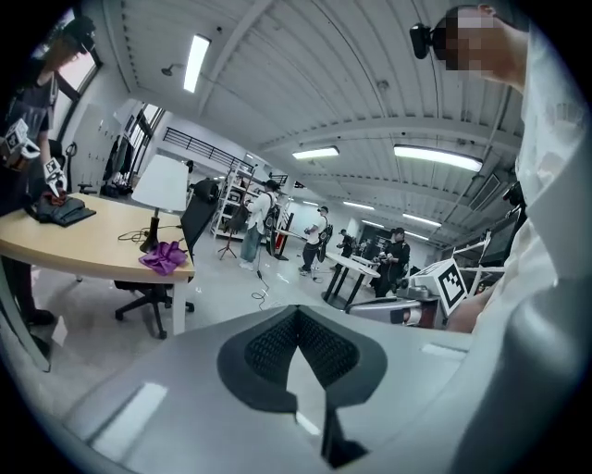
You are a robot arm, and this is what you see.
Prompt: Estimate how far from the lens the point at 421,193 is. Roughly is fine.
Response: In camera coordinates, the point at 421,193 has a depth of 252 cm.

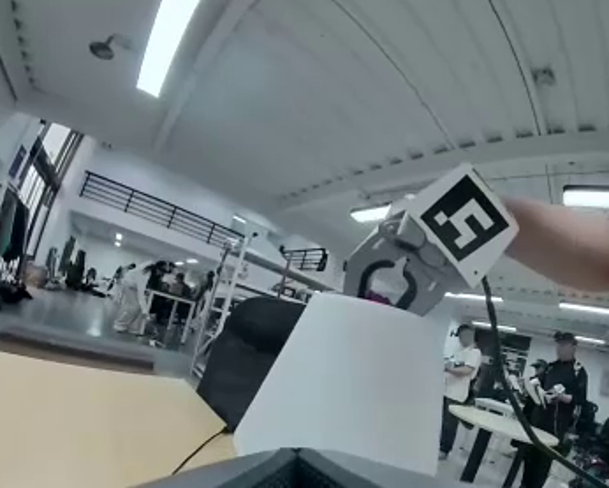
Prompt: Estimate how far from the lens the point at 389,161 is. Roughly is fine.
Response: In camera coordinates, the point at 389,161 has a depth of 271 cm.

